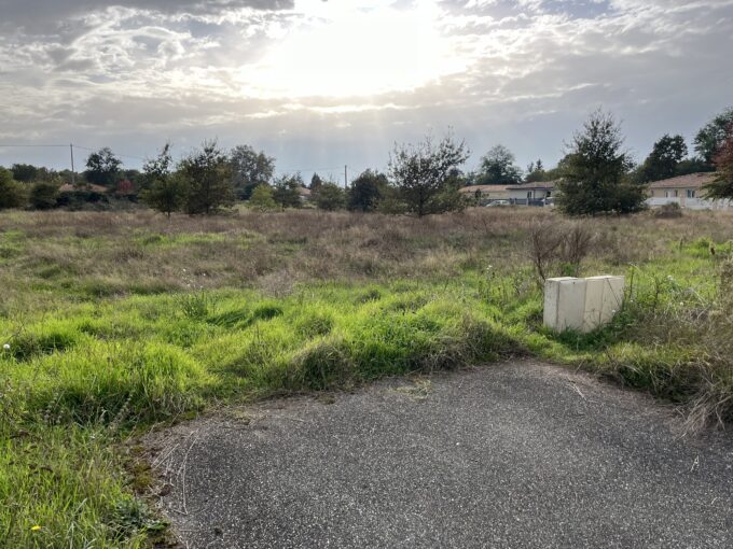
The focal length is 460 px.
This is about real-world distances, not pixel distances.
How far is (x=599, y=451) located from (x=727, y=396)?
1206mm

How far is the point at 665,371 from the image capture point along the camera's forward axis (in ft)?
12.5

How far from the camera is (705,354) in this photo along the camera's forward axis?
368cm

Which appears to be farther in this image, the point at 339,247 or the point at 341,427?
the point at 339,247

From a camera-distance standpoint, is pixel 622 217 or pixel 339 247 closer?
pixel 339 247

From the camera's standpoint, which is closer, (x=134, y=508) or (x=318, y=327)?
(x=134, y=508)

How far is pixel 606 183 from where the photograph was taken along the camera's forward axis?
25094mm

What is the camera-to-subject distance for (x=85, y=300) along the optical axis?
7.05 metres

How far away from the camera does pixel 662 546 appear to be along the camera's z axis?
2.12 m

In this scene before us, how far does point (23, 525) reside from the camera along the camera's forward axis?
1999mm

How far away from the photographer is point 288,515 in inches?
91.8

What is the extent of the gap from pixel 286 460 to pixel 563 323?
11.4 ft

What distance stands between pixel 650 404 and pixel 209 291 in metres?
6.12

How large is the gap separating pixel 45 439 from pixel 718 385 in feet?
15.2

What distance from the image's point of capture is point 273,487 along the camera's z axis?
2555 millimetres

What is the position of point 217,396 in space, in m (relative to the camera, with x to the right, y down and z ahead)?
(-1.21, 0.99, 3.70)

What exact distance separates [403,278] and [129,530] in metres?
6.39

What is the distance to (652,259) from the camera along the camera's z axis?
971cm

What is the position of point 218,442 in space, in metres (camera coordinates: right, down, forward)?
(-0.98, 1.12, 3.02)

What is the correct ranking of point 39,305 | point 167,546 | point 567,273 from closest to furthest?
point 167,546 < point 39,305 < point 567,273

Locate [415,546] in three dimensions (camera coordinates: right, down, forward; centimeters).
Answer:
(23, 127, 213)

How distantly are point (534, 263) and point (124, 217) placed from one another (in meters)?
21.4

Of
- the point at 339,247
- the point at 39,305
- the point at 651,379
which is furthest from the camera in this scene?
the point at 339,247
